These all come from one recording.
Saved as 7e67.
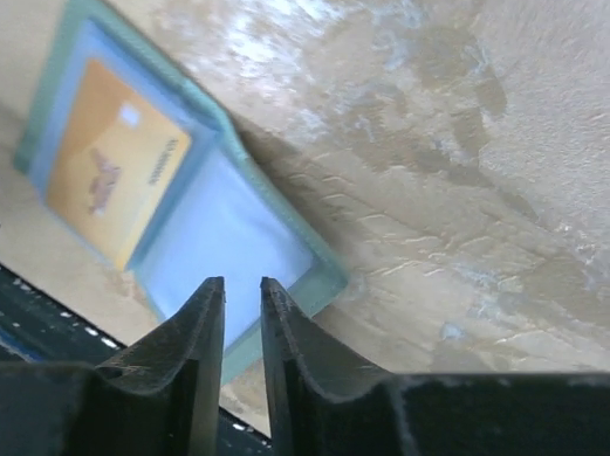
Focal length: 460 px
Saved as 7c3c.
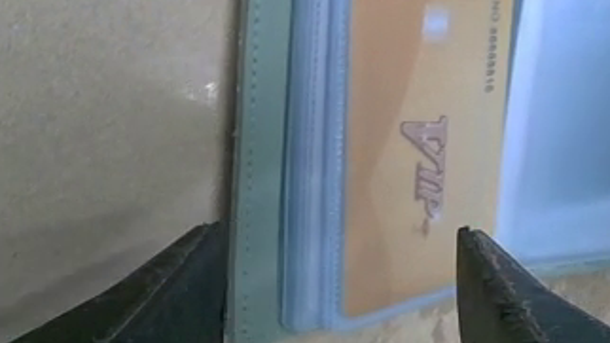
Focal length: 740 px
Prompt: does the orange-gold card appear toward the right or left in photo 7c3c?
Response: Right

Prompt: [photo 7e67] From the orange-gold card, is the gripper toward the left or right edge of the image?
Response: Right

